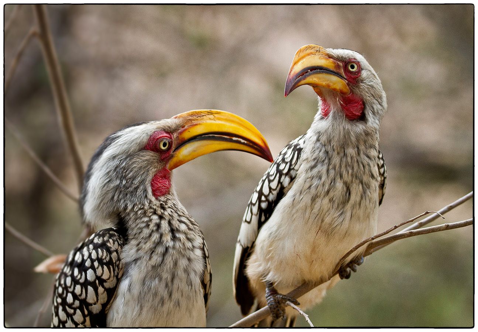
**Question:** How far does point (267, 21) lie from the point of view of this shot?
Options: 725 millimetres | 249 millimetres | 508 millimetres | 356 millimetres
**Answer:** 725 millimetres

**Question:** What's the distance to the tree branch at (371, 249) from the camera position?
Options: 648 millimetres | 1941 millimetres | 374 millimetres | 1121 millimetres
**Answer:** 648 millimetres

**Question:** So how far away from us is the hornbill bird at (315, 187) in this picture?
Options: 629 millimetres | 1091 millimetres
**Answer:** 629 millimetres

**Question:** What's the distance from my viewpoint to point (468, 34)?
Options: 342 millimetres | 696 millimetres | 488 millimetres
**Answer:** 696 millimetres

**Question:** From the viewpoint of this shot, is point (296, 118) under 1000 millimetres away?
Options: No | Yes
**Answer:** Yes

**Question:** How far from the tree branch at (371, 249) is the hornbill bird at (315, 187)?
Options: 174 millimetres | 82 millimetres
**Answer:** 82 millimetres

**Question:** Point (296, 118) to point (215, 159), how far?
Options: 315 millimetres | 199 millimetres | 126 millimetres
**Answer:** 126 millimetres

